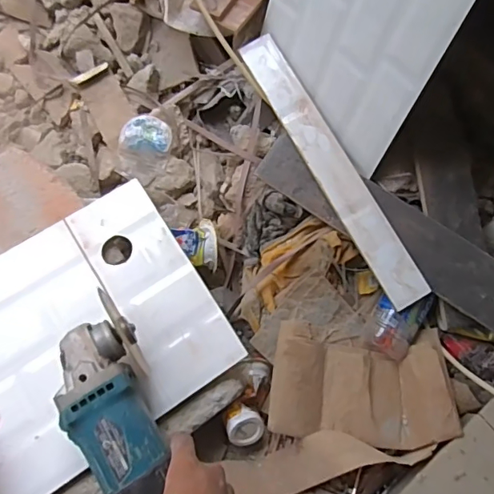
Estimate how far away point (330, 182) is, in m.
0.596
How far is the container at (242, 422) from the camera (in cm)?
55.5
